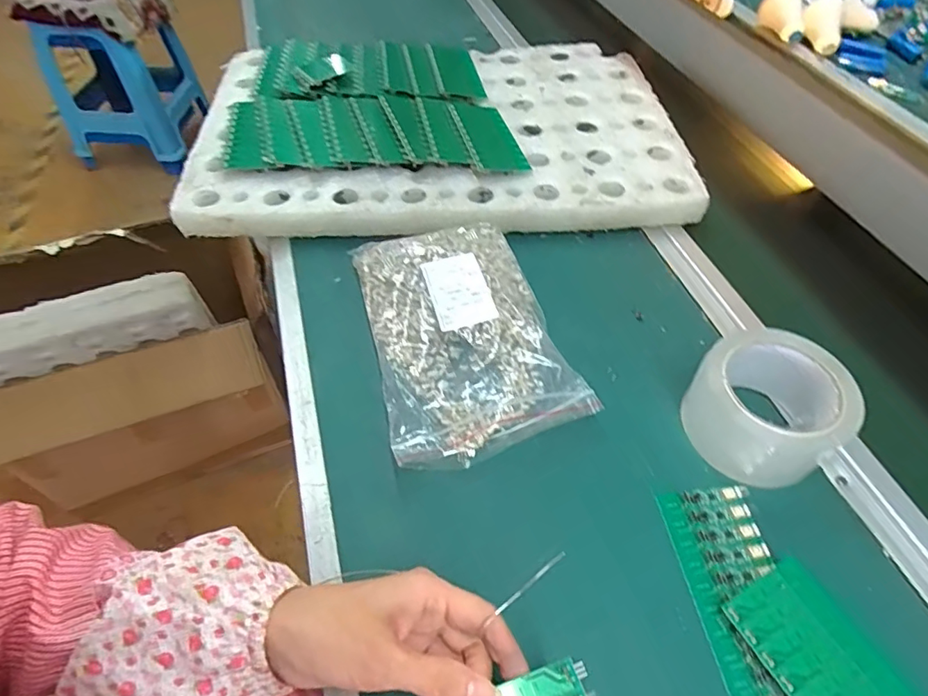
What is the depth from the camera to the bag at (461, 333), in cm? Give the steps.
Edge pixels: (445, 229), (493, 455)
Real size across the view: about 20.2 cm
Size in the image = sqrt((493 - 445)^2 + (455 - 229)^2) = 231 px
Focal length: about 530 px
Depth = focal length * real size / size in the image = 530 * 20.2 / 231 = 46.3 cm
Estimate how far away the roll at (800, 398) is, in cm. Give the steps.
Edge pixels: (680, 408), (865, 408)
Real size across the view: about 14.0 cm
Size in the image = 865 - 680 = 185 px
Depth = focal length * real size / size in the image = 530 * 14.0 / 185 = 40.1 cm
